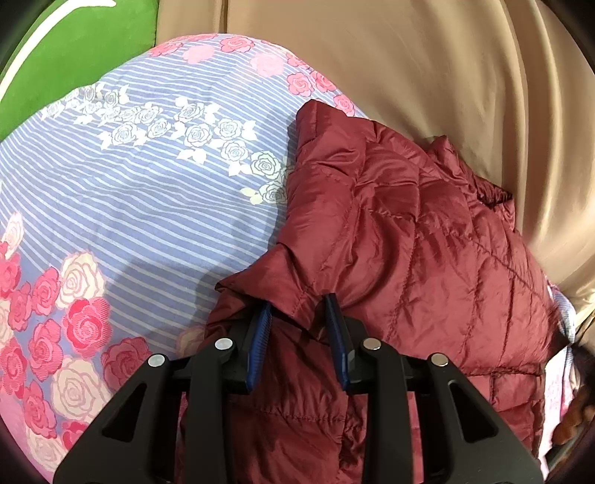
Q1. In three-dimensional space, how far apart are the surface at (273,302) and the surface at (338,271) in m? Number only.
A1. 0.046

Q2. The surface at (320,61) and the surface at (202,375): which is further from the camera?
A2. surface at (320,61)

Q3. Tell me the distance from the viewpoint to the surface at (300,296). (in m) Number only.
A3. 0.116

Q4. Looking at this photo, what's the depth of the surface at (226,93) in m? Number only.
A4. 0.205

